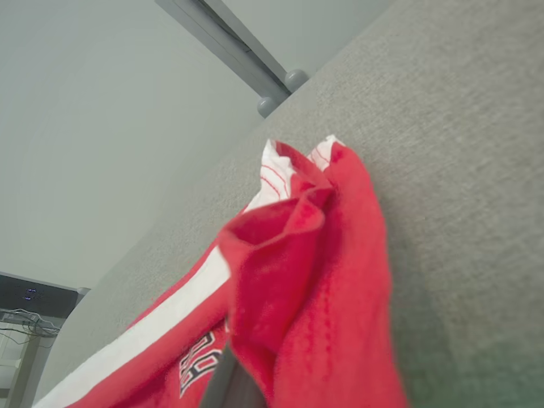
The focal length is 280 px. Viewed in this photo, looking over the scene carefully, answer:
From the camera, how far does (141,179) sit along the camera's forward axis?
0.673 m

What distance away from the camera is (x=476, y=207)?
8.4 cm

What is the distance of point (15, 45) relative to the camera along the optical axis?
44.0 centimetres

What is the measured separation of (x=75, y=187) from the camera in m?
0.667

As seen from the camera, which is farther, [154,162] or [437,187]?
[154,162]

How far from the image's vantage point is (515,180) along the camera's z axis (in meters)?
0.080

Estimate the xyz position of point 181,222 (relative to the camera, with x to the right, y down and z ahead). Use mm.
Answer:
(-83, 18, 259)

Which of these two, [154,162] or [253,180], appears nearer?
[253,180]

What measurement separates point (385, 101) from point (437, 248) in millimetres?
83

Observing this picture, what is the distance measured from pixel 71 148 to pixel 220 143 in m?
0.303

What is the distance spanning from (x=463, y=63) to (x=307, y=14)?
413 millimetres

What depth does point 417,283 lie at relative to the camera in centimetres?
8.6

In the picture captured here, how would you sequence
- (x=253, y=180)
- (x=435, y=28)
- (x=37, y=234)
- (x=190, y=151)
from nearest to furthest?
(x=435, y=28), (x=253, y=180), (x=190, y=151), (x=37, y=234)

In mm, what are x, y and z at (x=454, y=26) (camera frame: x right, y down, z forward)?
(84, -82, 131)

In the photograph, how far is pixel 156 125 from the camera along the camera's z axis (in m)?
0.572

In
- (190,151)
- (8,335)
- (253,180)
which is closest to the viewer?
(253,180)

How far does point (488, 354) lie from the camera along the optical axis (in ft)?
0.215

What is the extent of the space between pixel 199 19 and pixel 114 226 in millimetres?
584

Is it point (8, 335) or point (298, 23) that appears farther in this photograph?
point (8, 335)

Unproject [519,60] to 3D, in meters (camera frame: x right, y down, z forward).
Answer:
(0.089, -0.052, 0.098)

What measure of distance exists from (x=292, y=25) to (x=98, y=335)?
0.501 m

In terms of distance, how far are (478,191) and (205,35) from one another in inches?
19.44

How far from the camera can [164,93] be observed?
527 mm
